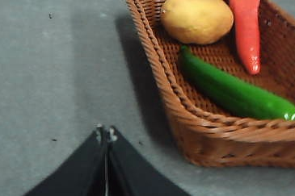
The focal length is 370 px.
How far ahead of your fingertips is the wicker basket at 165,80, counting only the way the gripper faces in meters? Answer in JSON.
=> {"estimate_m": 0.15}
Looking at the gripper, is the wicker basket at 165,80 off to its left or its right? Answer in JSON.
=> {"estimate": "right"}
